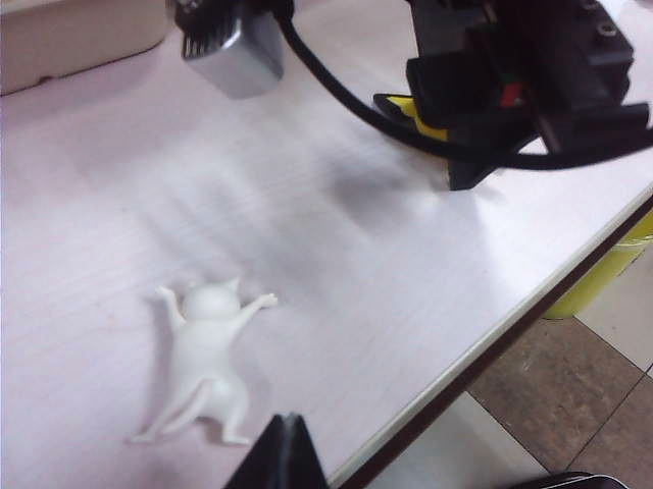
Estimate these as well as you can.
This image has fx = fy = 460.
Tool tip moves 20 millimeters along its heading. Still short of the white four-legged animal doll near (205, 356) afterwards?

yes

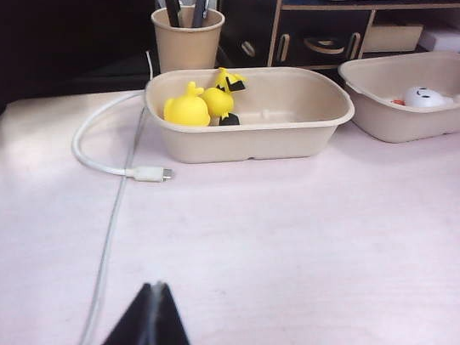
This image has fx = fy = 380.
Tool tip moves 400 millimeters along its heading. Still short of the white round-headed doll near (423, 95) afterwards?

no

